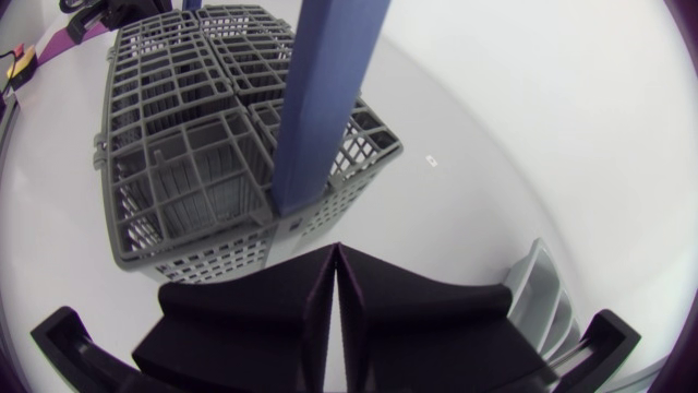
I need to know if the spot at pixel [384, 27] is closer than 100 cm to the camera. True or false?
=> True
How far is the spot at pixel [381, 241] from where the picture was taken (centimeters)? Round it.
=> Approximately 24 cm.
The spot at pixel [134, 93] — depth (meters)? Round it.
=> 0.10 m or so.
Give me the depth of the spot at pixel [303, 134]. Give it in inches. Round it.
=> Around 3 in.
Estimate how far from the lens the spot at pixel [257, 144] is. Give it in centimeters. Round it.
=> Depth: 10 cm.
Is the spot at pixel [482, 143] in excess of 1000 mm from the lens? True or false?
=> False
